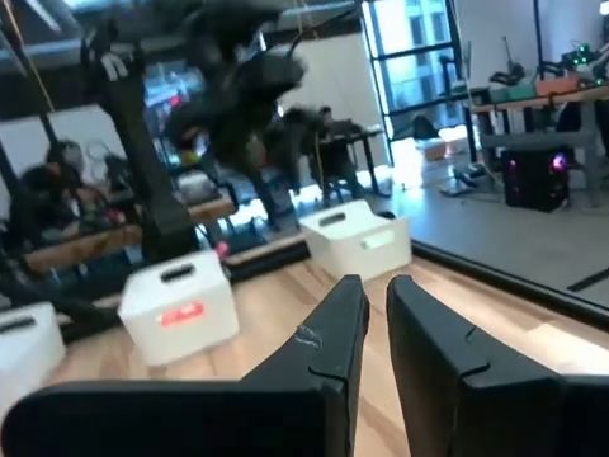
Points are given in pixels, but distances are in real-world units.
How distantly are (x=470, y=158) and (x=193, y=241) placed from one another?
4002 mm

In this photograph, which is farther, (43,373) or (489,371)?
(43,373)

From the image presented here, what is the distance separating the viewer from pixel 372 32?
164.72 inches

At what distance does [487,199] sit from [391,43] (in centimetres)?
193.9

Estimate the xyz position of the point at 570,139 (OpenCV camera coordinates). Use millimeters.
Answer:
(1868, -630, 2734)

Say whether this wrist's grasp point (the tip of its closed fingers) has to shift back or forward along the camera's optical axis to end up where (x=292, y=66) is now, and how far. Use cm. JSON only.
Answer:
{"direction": "forward", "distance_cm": 31.4}

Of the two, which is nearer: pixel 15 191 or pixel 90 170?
pixel 15 191

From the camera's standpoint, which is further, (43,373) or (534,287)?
(43,373)

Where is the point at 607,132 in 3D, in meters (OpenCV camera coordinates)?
(2.325, -0.739, 2.958)

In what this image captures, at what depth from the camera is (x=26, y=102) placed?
106.69 inches

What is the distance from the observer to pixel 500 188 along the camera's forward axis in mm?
3413

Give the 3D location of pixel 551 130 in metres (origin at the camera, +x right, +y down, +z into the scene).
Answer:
(1.838, -0.734, 2.913)

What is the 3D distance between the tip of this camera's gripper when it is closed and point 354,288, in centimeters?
1.7

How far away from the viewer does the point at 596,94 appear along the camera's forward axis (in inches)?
95.22

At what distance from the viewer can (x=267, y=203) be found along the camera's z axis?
3874 mm

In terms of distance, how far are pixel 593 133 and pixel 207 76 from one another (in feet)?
10.152

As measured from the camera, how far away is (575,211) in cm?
279.3

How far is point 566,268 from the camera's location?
6.855 feet

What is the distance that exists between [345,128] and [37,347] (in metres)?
3.483

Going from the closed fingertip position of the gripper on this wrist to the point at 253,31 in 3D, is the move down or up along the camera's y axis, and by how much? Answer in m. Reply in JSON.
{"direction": "up", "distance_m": 0.225}

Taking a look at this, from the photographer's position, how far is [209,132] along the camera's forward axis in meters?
0.426

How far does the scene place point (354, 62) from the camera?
4232 millimetres

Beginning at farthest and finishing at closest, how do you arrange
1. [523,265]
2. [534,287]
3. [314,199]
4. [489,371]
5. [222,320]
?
[314,199] → [523,265] → [222,320] → [534,287] → [489,371]

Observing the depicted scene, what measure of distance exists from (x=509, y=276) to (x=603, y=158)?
3.330m

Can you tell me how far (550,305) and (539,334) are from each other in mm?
57

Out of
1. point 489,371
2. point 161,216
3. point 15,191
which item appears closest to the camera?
point 489,371

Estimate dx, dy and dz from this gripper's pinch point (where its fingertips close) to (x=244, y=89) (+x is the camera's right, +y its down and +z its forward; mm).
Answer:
(-83, -165, 334)
